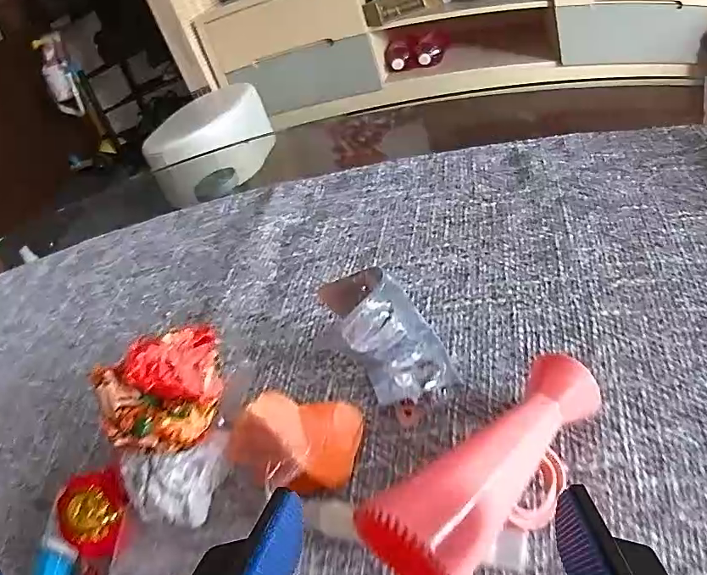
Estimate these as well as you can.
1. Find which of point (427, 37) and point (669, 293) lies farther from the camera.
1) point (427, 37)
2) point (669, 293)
1) point (427, 37)
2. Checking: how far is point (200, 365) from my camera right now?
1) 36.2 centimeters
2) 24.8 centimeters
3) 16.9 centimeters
3) 16.9 centimeters
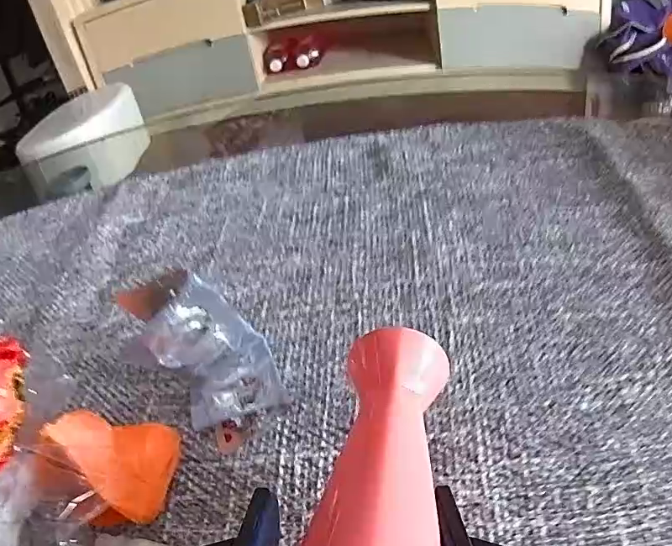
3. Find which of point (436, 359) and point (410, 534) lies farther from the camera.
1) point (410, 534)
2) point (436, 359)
2) point (436, 359)
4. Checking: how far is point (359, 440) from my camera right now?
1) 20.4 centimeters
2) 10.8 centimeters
2) 10.8 centimeters
